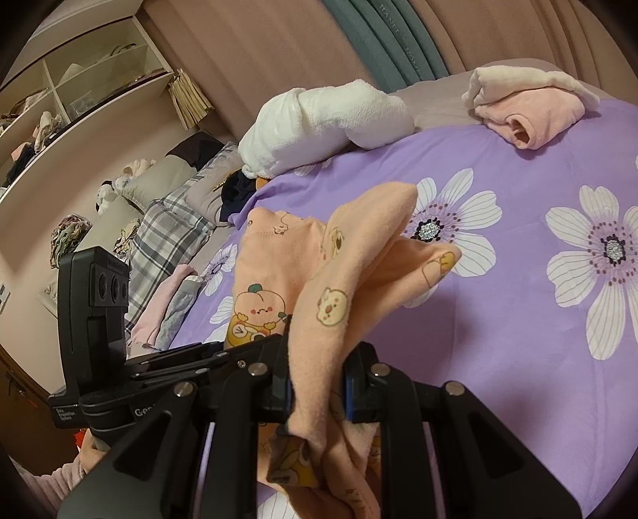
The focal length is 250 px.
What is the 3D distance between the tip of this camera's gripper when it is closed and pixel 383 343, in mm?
155

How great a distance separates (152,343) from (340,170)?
63.6 centimetres

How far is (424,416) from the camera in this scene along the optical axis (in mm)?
65

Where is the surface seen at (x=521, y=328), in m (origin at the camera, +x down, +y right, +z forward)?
(0.065, 0.196, 0.173)

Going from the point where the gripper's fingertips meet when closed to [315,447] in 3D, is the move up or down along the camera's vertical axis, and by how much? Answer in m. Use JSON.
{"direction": "down", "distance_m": 0.029}

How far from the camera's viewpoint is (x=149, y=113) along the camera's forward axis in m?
1.18

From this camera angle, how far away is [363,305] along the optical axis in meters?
0.09

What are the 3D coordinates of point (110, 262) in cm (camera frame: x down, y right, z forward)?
(0.1, -13.6, 11.6)

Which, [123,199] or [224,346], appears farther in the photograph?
[123,199]

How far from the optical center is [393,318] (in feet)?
0.90

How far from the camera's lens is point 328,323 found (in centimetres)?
7.6

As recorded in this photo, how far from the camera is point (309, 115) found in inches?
17.96

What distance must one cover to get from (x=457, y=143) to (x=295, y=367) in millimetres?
476

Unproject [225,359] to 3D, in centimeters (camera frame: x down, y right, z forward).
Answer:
(5.6, -5.4, 12.6)

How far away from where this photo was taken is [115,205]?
0.99 meters

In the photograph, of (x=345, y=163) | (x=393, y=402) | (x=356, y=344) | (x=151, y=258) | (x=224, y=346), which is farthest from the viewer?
(x=151, y=258)

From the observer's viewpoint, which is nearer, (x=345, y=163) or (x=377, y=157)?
(x=377, y=157)

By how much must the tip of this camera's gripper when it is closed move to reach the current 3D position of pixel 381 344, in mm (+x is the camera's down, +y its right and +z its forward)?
(56, 67, 128)

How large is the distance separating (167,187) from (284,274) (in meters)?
1.30

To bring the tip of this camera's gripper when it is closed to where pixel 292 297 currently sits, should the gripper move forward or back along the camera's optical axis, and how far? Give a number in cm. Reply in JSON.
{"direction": "forward", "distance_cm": 4.6}

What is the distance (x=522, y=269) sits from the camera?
0.21m

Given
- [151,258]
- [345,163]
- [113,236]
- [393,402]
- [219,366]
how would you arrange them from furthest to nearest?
1. [113,236]
2. [151,258]
3. [345,163]
4. [219,366]
5. [393,402]

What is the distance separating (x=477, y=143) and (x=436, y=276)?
16.13 inches

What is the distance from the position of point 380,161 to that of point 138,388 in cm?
52.3

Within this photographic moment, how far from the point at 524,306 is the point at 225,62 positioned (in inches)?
67.80

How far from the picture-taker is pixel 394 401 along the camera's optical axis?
2.49 inches

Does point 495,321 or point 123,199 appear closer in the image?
point 495,321
